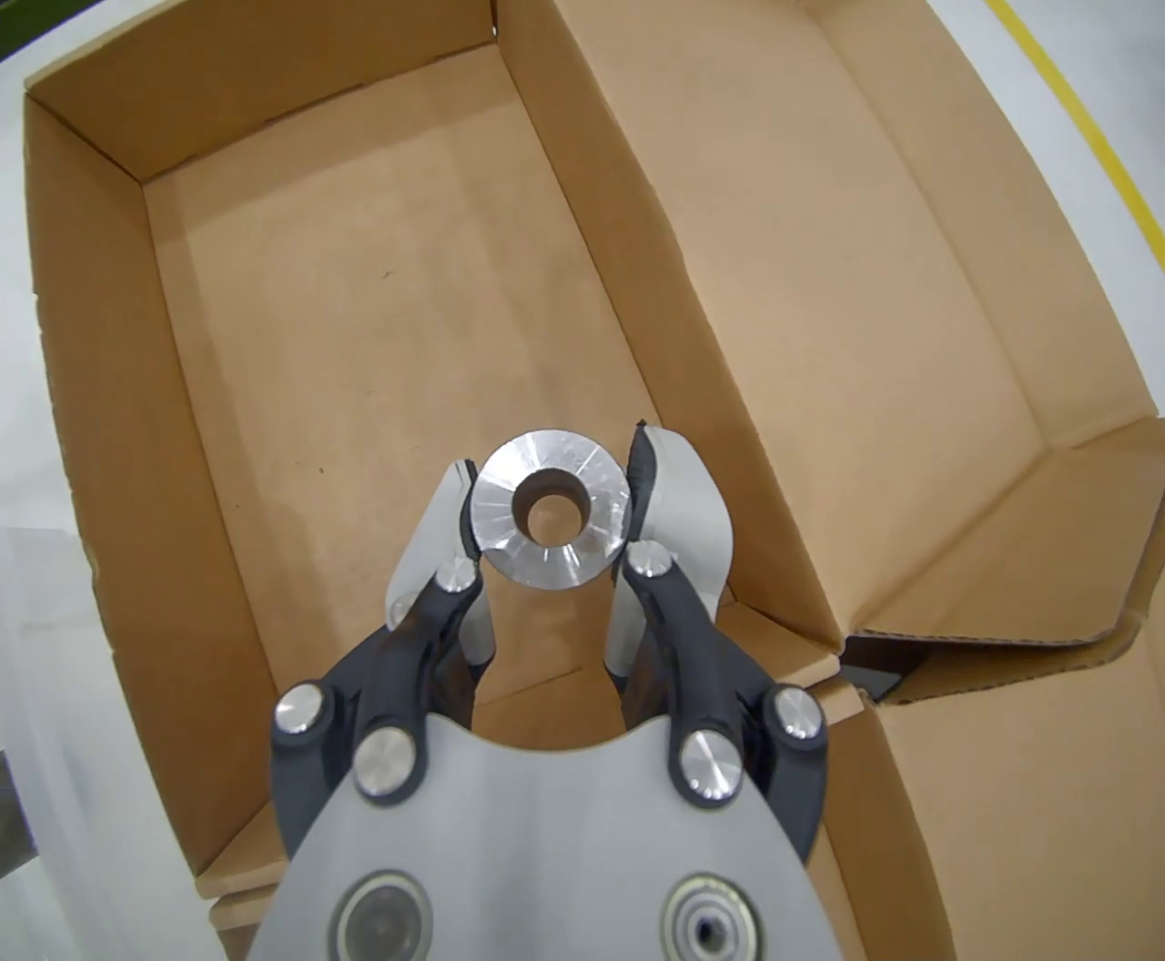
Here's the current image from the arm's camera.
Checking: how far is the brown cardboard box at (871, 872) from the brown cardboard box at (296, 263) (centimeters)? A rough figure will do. 36
